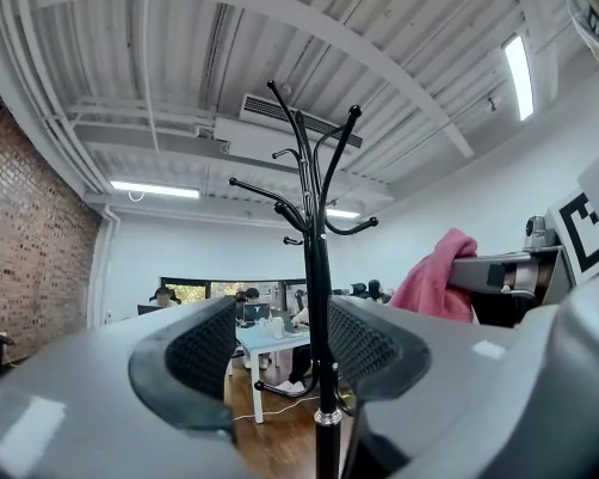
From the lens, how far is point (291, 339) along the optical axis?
1560 millimetres

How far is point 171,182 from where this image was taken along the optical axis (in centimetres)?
259.9

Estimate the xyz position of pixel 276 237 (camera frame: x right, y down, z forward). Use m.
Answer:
(-0.547, -0.052, 4.237)

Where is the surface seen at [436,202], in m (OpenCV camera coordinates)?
(2.452, -0.582, 2.814)

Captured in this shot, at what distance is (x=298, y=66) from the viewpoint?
1159mm

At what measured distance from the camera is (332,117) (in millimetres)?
1785

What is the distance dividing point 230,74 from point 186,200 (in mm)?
2356

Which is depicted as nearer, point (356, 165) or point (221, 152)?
point (221, 152)

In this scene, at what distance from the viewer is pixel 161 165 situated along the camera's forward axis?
6.987 ft

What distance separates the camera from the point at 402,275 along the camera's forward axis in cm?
343.1

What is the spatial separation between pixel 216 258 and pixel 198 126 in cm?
272.8

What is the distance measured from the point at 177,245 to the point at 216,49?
10.859 feet

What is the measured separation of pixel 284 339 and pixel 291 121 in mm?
1667

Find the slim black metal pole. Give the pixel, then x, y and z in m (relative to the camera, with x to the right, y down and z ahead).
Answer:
(315,307), at (0.030, 0.125, 0.328)

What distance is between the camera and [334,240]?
16.173ft

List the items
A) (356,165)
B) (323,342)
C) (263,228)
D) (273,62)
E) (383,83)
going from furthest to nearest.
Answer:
(263,228)
(356,165)
(383,83)
(273,62)
(323,342)

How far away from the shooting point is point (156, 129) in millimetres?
1194

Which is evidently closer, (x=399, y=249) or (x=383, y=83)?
(x=383, y=83)
